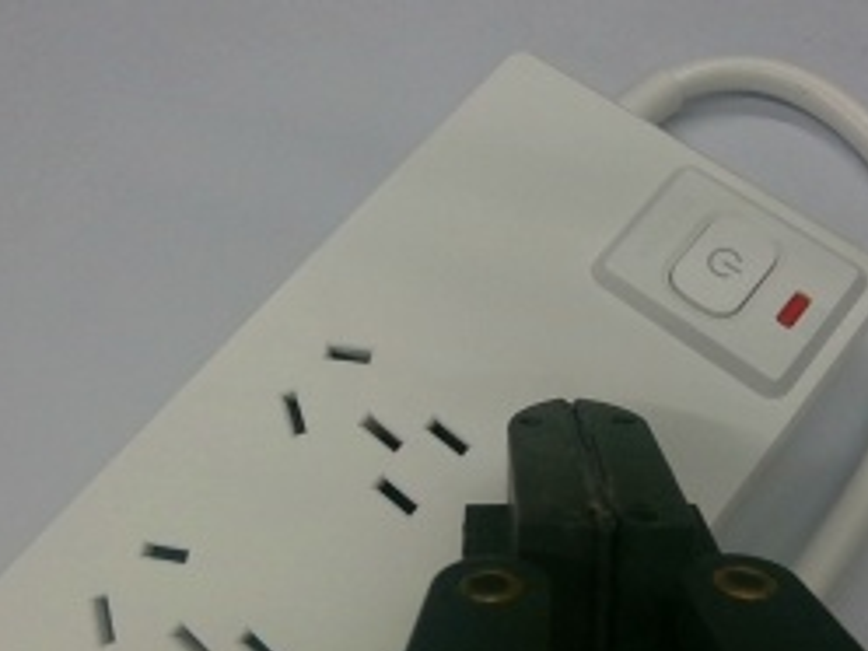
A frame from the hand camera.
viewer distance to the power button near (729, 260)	13 cm
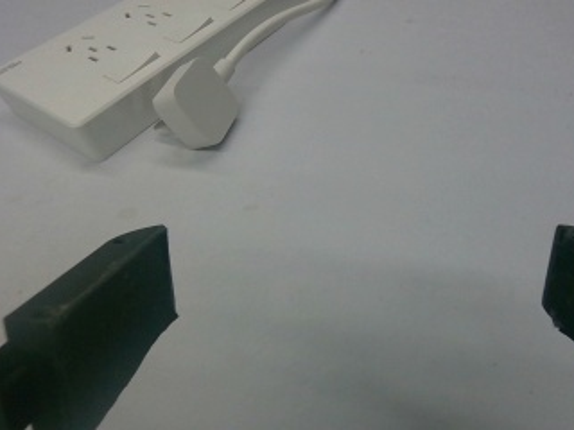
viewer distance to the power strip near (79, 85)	21 cm
